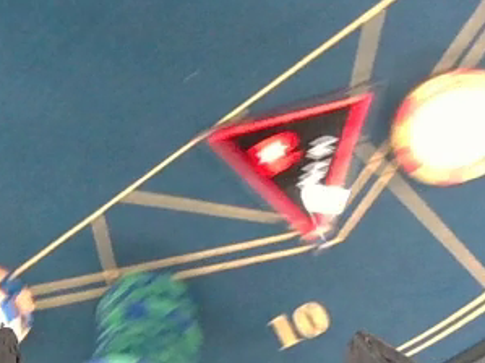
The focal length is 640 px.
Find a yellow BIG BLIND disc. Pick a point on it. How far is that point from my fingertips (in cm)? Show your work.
Where the fingertips would meet: at (177, 347), depth ~ 14.9 cm
Yellow BIG BLIND disc: at (459, 122), depth ~ 22.2 cm
Forward = object depth - fingertip depth = 22.2 - 14.9 = 7.3 cm
Right of the fingertips ~ 9.8 cm
Down from the fingertips ~ -6.9 cm
Distance = sqrt(forward**2 + right**2 + down**2) = sqrt(7.3**2 + 9.8**2 + (-6.9)**2) = 14.0 cm
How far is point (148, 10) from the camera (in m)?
0.234
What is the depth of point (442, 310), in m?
0.274
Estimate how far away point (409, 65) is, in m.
0.235
